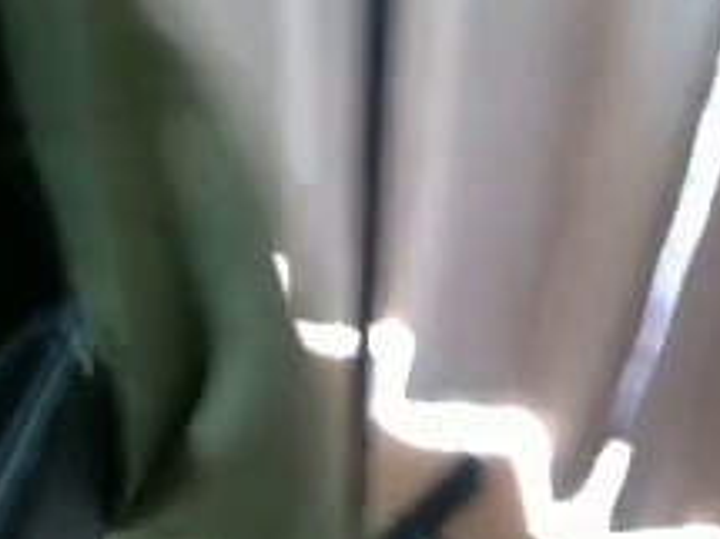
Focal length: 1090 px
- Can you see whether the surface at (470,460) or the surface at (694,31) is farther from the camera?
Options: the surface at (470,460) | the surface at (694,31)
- the surface at (470,460)
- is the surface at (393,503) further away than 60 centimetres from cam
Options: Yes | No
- Yes
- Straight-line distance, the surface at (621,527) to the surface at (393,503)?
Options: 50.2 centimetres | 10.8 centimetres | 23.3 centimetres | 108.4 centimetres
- 23.3 centimetres
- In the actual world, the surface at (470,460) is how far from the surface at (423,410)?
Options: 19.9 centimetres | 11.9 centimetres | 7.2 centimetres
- 7.2 centimetres
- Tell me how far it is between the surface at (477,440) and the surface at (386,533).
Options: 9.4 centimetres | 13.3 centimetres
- 13.3 centimetres
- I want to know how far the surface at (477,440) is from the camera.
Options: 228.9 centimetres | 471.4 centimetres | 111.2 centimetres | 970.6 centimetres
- 111.2 centimetres
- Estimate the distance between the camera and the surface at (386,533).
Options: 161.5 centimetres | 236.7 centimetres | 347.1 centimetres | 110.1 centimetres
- 110.1 centimetres
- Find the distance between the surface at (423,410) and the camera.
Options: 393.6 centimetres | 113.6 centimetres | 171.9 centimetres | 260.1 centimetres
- 113.6 centimetres
